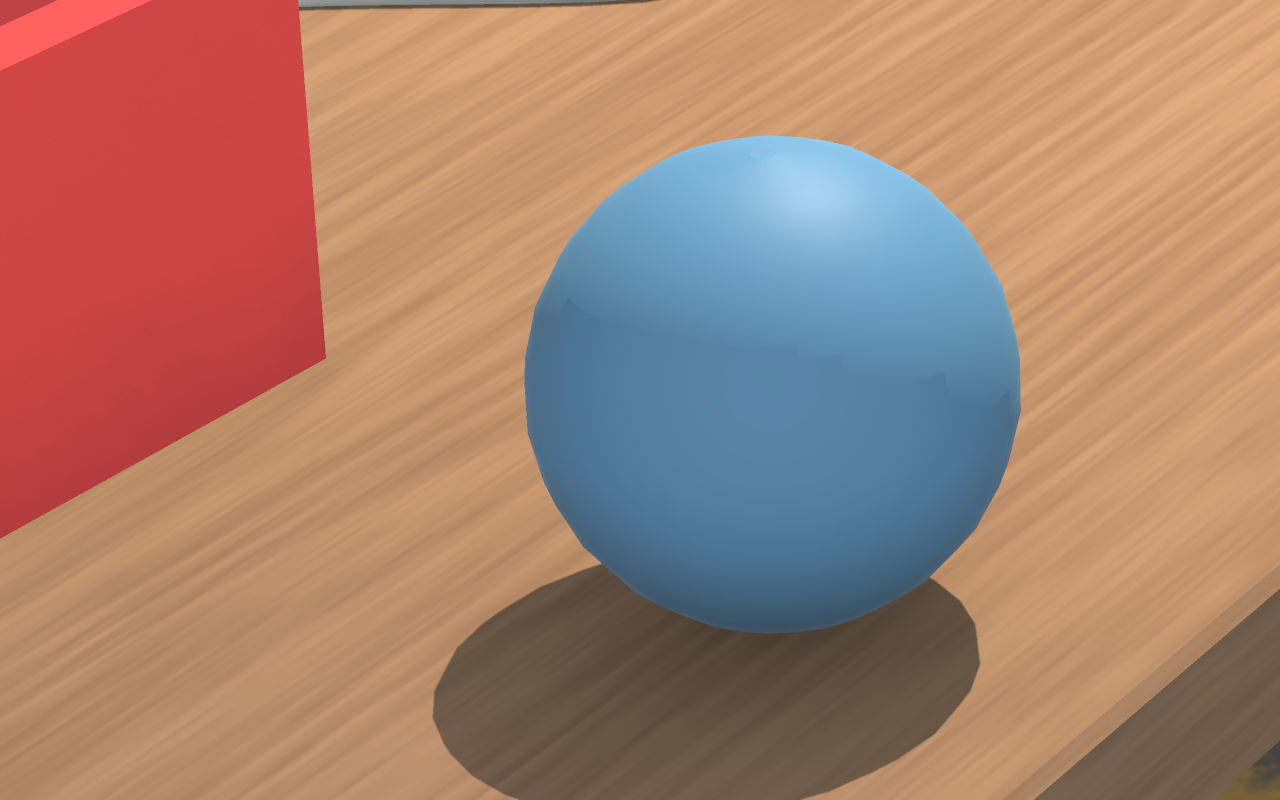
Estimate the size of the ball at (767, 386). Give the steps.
True size ≈ 7.2 cm
Edges: (596, 558), (946, 208)
Size in the image = √((946 - 596)² + (558 - 208)²) = 495 px
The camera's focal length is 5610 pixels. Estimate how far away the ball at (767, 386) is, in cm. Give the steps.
Distance = focal length · true size / size in the image = 5610 · 7.2 / 495 = 81.6 cm
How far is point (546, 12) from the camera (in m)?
1.075
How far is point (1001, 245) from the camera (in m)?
0.963
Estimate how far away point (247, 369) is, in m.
0.917
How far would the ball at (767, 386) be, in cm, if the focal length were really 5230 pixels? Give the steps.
Distance = focal length · true size / size in the image = 5230 · 7.2 / 495 = 76.1 cm
